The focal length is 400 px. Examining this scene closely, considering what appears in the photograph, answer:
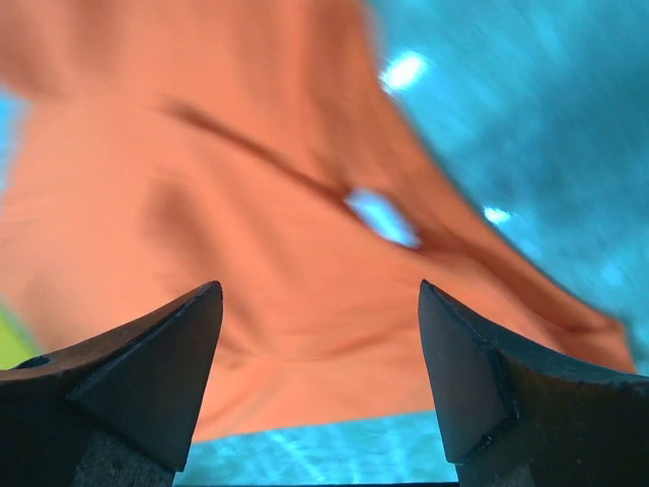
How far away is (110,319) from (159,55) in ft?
0.929

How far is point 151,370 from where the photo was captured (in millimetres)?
92

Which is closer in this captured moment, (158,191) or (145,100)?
(145,100)

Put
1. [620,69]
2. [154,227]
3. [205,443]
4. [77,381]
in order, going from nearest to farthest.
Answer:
[77,381] < [620,69] < [154,227] < [205,443]

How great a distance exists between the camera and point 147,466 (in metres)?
0.091

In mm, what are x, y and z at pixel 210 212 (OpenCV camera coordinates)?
(-76, -18, 248)

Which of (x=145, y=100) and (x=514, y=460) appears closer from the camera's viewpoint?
(x=514, y=460)

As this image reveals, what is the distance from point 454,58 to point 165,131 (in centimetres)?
16.7

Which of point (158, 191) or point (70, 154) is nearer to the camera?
point (158, 191)

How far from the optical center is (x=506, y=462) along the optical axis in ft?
0.239

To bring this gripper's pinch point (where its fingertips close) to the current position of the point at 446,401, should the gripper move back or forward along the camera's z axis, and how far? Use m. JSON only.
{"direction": "back", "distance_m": 0.039}

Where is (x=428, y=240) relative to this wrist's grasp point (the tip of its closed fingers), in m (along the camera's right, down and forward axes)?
(0.050, -0.019, 0.037)

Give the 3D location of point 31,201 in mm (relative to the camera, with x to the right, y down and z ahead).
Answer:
(-269, -36, 353)

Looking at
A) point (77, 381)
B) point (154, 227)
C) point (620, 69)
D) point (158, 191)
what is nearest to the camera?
point (77, 381)

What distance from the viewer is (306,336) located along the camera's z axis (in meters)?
0.260

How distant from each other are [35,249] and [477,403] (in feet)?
1.484

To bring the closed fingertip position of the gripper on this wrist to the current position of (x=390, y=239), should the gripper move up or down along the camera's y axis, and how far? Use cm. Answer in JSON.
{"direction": "up", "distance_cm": 1.9}

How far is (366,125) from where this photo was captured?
17.4 centimetres

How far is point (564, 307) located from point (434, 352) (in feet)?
0.272

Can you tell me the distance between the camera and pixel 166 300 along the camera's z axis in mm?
322

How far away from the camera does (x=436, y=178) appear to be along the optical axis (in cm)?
17.1

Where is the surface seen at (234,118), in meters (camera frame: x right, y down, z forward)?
(-0.051, -0.064, 0.206)

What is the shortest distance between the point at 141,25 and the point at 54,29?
3.03 inches

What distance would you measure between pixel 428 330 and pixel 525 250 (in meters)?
0.066

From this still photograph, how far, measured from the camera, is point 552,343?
18.1cm

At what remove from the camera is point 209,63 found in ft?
0.647

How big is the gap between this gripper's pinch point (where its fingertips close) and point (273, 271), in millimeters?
102
